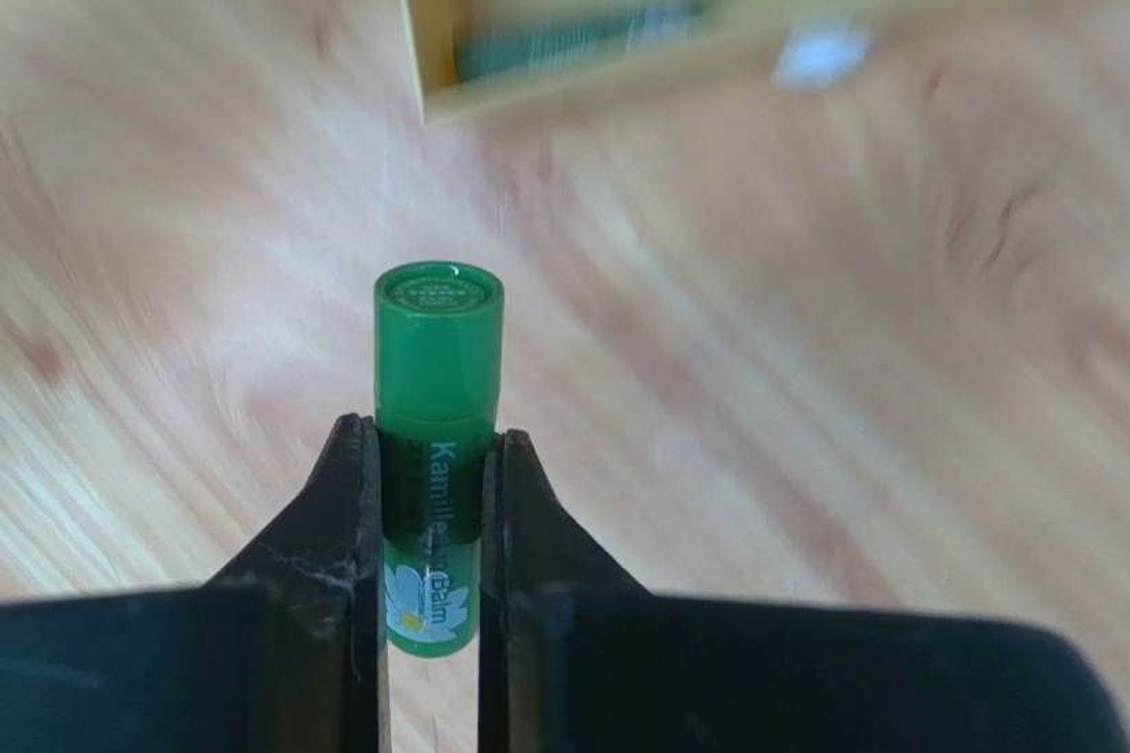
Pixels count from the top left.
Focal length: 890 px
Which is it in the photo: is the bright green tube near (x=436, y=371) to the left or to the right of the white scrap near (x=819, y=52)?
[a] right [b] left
[b]

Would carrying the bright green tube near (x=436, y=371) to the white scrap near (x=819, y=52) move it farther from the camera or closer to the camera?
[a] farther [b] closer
[a]

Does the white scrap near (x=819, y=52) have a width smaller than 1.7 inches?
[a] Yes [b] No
[a]

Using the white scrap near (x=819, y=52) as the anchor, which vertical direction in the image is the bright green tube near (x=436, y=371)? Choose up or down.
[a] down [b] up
[a]

